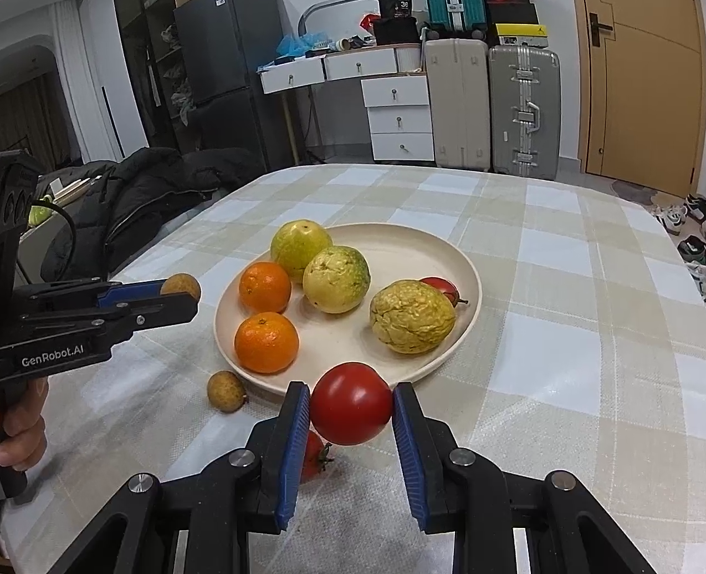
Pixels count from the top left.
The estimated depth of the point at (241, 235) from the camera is 16.3 inches.
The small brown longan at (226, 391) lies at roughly 7.4 inches from the camera.
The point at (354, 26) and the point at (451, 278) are 94.0 inches apart.
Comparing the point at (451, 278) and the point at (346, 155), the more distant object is the point at (346, 155).
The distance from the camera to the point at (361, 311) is 9.9 inches.
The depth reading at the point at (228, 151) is 39.8 inches.
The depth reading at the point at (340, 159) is 97.1 inches.
